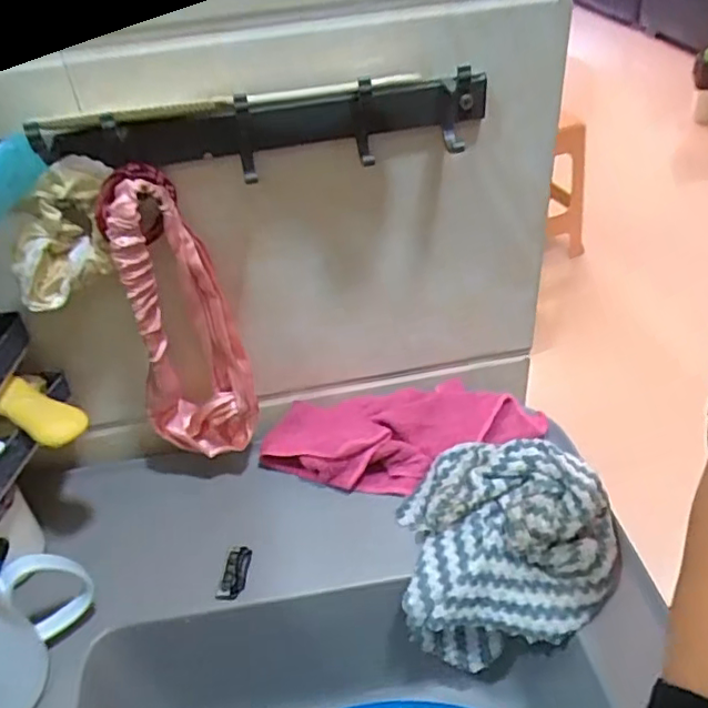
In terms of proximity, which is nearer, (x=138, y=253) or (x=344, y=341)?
(x=138, y=253)

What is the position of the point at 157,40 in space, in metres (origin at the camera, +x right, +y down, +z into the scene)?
(-0.123, -0.195, 0.402)

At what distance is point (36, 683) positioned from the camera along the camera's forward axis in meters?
0.407

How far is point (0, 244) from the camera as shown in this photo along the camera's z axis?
44.5 centimetres

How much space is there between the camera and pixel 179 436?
1.714ft

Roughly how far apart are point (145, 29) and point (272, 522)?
365 mm

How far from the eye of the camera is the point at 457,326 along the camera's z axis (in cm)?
56.4

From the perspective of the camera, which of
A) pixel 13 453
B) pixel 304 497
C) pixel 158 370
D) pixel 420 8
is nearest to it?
pixel 420 8

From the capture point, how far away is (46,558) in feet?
1.334

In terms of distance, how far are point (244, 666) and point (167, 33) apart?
445mm

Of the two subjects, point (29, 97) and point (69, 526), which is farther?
point (69, 526)

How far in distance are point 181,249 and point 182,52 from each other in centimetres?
12.2

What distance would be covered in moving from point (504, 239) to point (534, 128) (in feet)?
0.309

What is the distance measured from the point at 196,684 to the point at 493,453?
11.21 inches

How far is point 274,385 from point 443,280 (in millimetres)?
172

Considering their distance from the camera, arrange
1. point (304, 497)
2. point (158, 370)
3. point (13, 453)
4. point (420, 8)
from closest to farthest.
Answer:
point (420, 8), point (13, 453), point (158, 370), point (304, 497)

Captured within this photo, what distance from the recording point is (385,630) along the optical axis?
19.45 inches

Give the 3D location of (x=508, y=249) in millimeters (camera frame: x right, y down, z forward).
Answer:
(124, -84, 518)

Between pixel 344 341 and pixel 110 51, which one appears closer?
pixel 110 51

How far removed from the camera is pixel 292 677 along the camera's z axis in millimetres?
505

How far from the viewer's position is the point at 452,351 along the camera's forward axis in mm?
580

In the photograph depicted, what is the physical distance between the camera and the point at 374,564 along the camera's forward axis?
1.574 feet

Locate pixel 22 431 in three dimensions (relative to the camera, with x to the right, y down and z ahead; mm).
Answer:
(-221, 51, 431)
